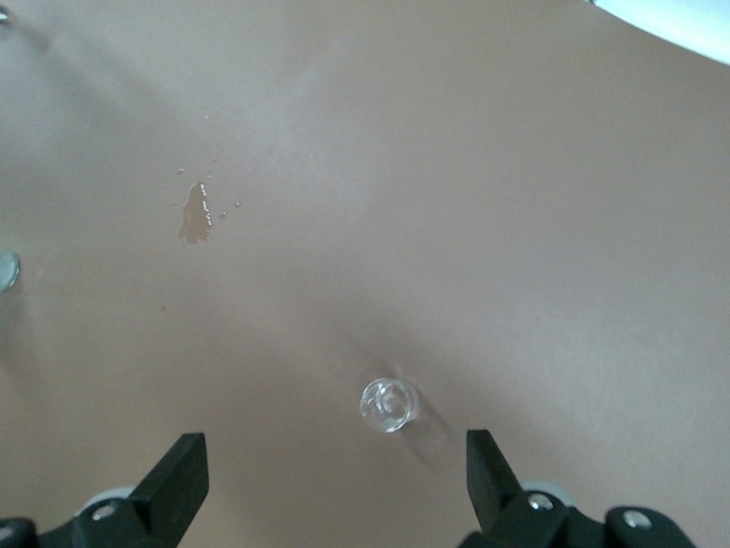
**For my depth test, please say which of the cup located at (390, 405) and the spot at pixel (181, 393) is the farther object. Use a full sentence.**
Of the cup located at (390, 405) and the spot at pixel (181, 393), the more distant from the viewpoint is the spot at pixel (181, 393).

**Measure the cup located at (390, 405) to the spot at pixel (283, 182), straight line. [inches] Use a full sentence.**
Between the cup located at (390, 405) and the spot at pixel (283, 182), the distance is 12.6 in.

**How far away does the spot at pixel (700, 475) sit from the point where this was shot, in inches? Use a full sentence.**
Seen from the camera, the spot at pixel (700, 475) lies at a depth of 14.9 in.

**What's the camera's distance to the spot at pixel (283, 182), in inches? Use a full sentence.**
The camera sees the spot at pixel (283, 182) at a depth of 23.2 in.

